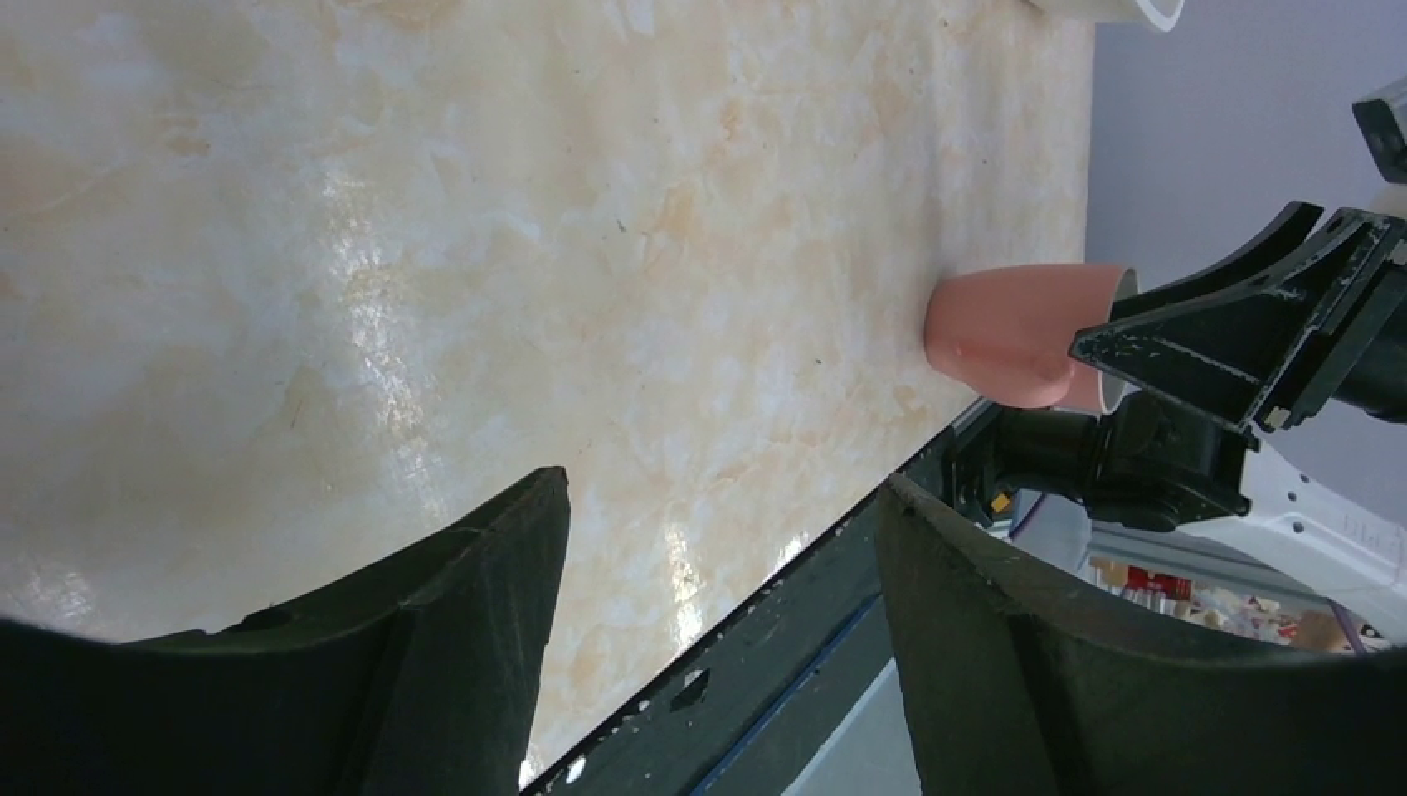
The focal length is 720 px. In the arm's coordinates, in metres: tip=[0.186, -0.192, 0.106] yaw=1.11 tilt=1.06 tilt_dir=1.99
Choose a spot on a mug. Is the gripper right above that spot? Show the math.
Mug: pixel (1012, 332)
Going straight down, the gripper lands at: (470, 435)
Error right in the picture ≈ 0.291 m
Error up in the picture ≈ 0.023 m
Picture right, in the arm's axes = (cos(yaw), sin(yaw)) = (cos(1.11), sin(1.11)) = (0.445, 0.896)
Picture up, in the arm's axes = (-sin(yaw), cos(yaw)) = (-0.896, 0.445)
Move = error right · picture right + error up · picture up = 0.291 · (0.445, 0.896) + 0.023 · (-0.896, 0.445) = (0.109, 0.271) m
Goal = tip + move = (0.186, -0.192) + (0.109, 0.271) = (0.295, 0.079) m
Length of the move = √(0.109² + 0.271²) = 0.292 m
Lined up (within 0.02 m)? 0.292 ≥ 0.02, so no
